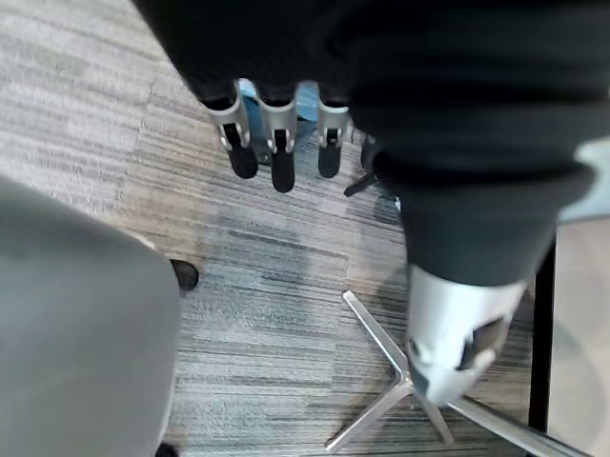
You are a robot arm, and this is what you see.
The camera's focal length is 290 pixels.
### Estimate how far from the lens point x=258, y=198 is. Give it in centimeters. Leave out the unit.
61.2

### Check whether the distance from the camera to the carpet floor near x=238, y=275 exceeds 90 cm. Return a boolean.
False

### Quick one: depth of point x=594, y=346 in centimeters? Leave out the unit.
71.9

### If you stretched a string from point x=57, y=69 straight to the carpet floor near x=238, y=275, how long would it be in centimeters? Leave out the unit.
48.4

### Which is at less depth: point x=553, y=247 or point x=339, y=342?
point x=339, y=342

